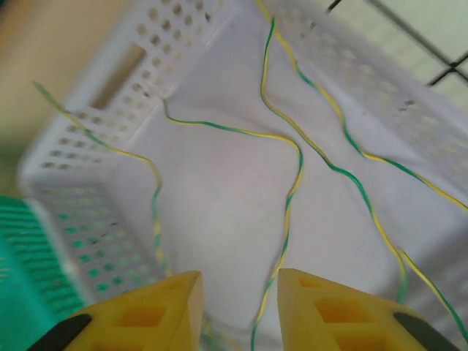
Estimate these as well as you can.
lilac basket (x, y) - (220,220)
